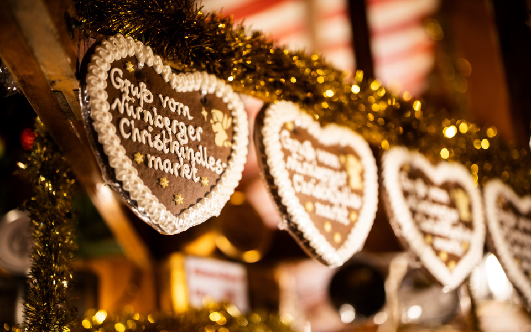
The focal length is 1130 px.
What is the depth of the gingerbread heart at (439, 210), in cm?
122.0
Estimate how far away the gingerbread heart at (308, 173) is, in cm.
111.1
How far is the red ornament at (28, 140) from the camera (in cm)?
138.0
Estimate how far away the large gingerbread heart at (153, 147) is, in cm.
100.0
